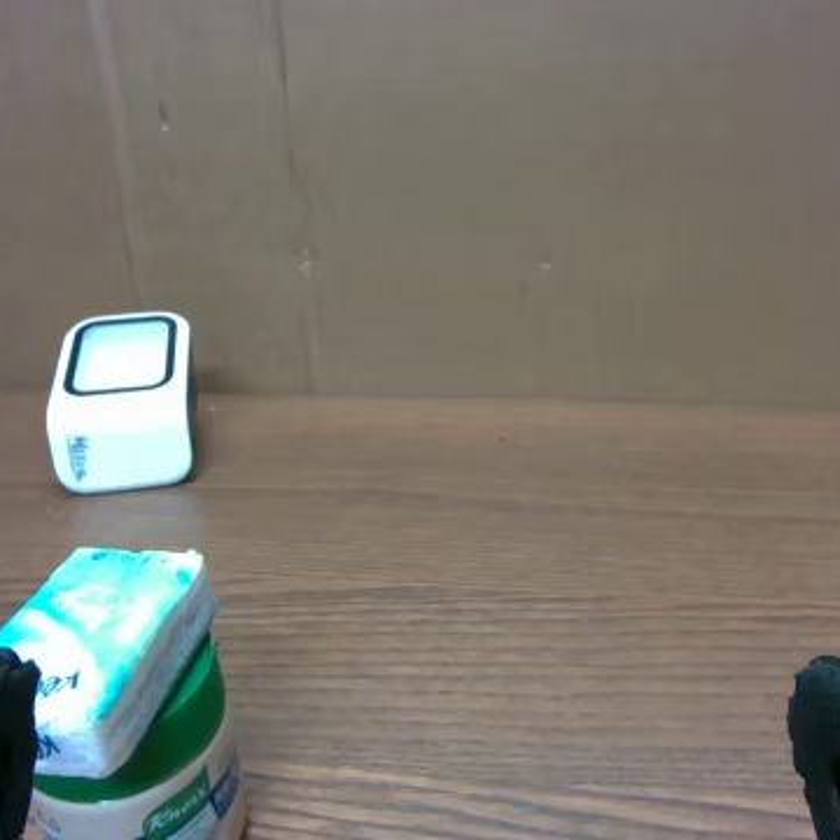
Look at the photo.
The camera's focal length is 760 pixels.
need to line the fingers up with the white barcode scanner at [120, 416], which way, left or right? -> left
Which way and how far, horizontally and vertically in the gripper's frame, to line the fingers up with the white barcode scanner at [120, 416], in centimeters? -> left: 20.6 centimeters; down: 13.3 centimeters
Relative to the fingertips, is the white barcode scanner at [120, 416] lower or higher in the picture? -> higher
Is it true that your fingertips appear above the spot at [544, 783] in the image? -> yes
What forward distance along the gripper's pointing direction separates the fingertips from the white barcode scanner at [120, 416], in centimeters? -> 37.4 centimeters
